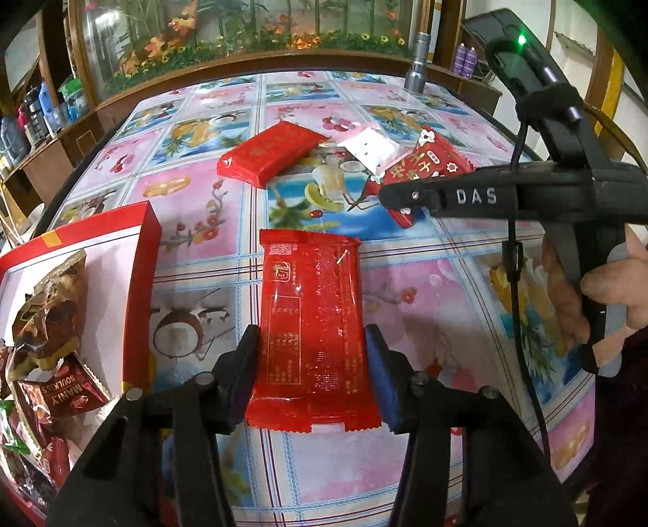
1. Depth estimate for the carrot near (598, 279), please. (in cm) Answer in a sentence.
I don't see the carrot anywhere in the frame.
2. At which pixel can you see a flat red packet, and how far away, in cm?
(312, 316), 11.7 centimeters
